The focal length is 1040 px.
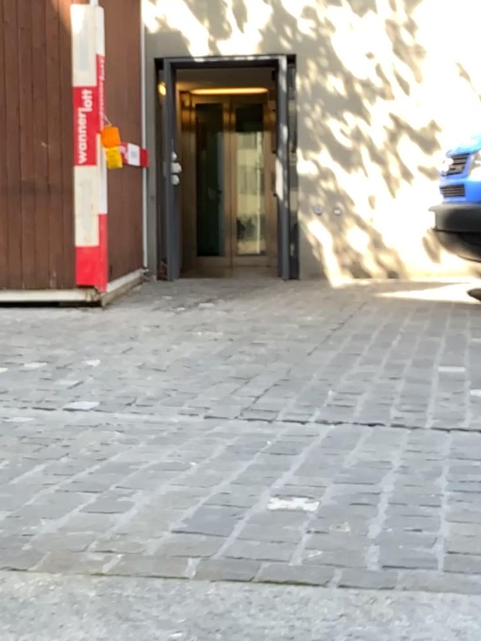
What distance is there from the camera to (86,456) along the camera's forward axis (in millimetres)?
2522

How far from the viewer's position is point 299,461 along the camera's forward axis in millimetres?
2487

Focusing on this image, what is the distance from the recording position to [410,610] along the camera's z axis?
1.46m

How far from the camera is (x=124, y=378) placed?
149 inches

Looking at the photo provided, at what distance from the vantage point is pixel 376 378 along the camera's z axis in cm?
388

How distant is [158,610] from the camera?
1470mm

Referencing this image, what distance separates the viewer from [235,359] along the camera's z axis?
4283 millimetres

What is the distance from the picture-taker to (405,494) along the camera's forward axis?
214 centimetres

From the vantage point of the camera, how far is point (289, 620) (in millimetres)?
1429
